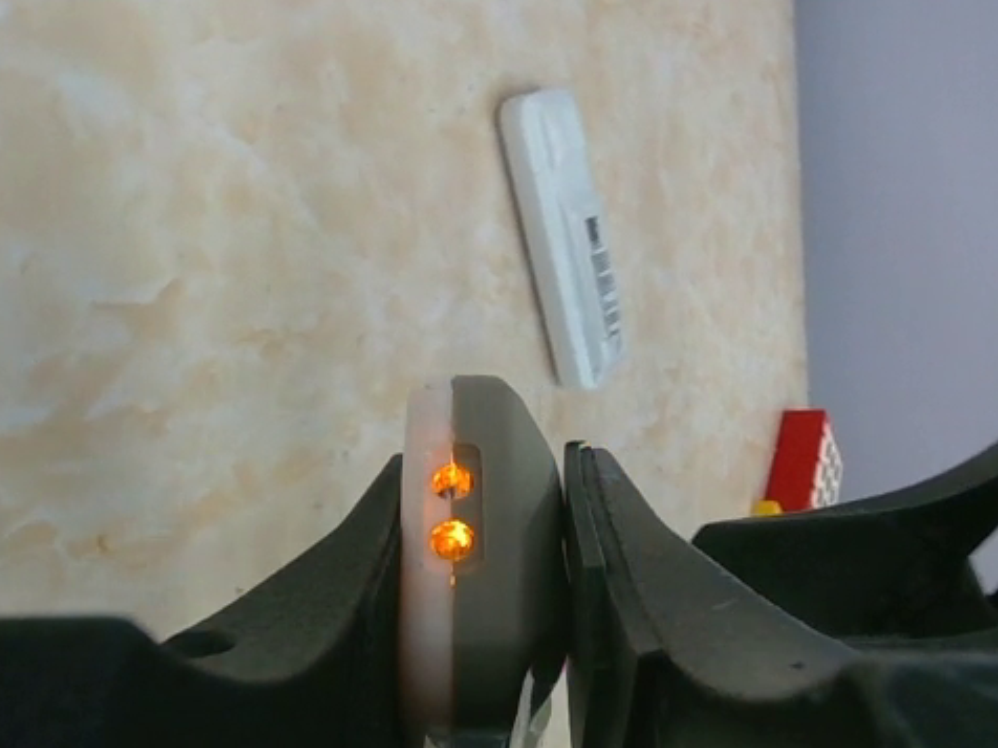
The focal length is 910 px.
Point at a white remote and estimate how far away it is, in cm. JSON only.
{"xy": [537, 118], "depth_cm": 37.4}
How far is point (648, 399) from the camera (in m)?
0.496
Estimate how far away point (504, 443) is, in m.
0.114
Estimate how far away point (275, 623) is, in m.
0.081
